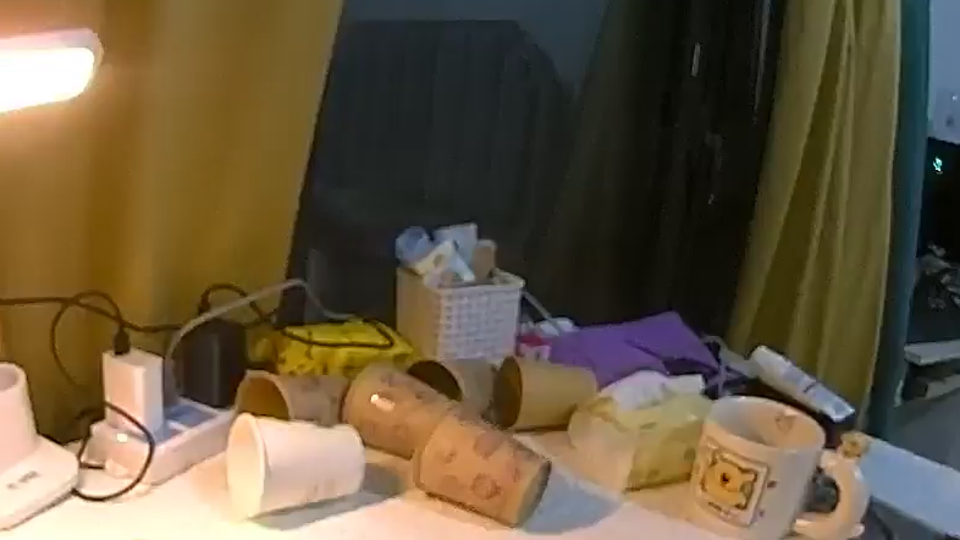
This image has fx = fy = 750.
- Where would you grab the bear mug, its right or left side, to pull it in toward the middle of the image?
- Left
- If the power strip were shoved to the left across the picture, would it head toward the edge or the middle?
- The edge
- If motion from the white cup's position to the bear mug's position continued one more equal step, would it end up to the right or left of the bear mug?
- Right
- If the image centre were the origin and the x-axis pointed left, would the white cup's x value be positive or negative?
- Positive
